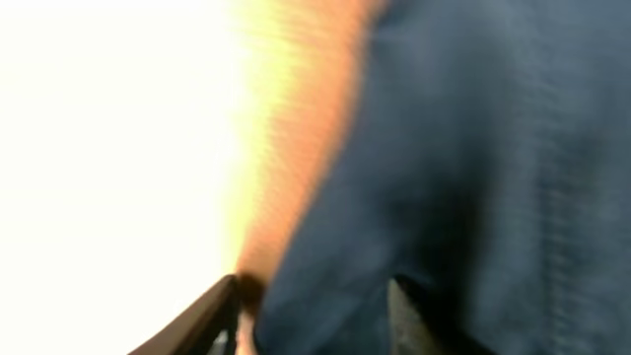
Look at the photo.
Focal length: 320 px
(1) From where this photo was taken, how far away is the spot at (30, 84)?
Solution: 9.4 cm from the camera.
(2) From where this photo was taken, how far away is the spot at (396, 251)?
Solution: Depth: 10.3 cm.
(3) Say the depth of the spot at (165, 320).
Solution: 10.1 cm or so.
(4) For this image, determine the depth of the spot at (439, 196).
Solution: The camera is 10.3 cm from the spot at (439, 196).
